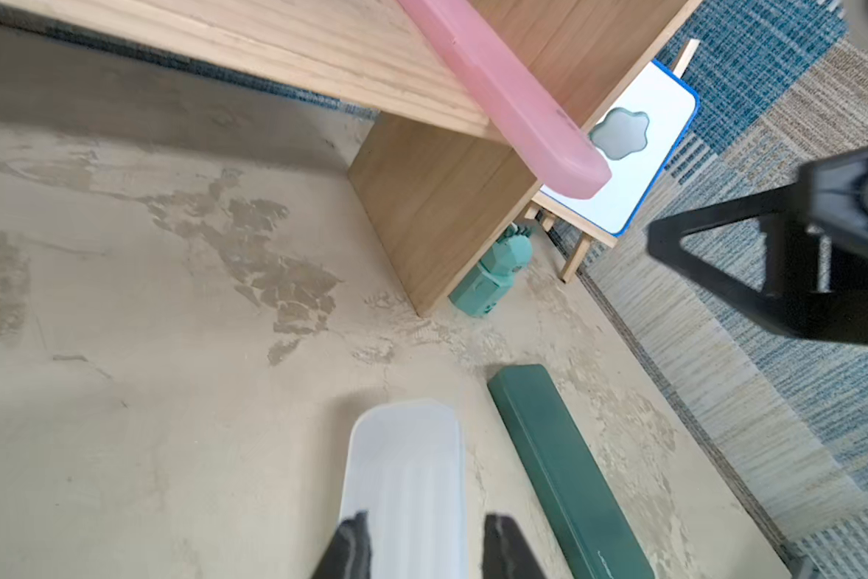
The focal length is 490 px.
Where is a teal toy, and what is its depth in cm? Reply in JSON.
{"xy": [505, 259], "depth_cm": 50.6}
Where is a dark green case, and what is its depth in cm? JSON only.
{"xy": [603, 554], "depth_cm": 40.6}
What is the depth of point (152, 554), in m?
0.255
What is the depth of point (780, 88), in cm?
64.2
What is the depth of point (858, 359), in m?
0.590
